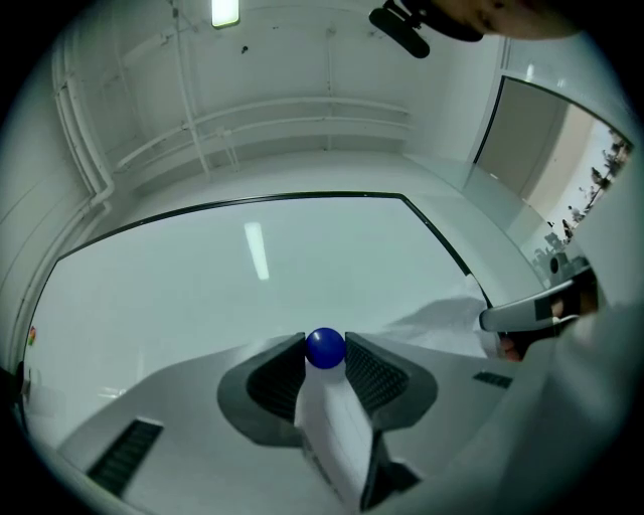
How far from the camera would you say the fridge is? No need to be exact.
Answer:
not in view
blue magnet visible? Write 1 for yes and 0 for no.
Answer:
1
